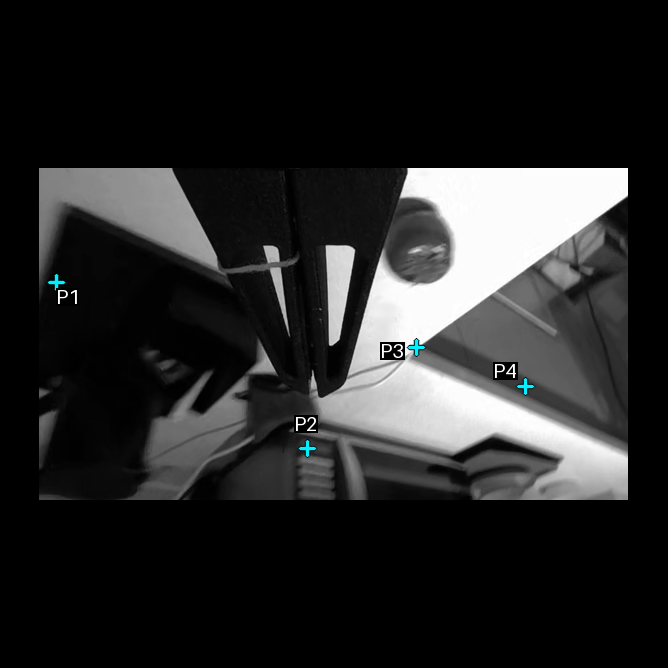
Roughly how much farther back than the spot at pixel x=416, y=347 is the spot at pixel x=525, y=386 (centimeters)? 30.7
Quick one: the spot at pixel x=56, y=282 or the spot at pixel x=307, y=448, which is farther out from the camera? spot at pixel x=307, y=448
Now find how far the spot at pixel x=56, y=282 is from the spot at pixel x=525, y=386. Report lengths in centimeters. 90.7
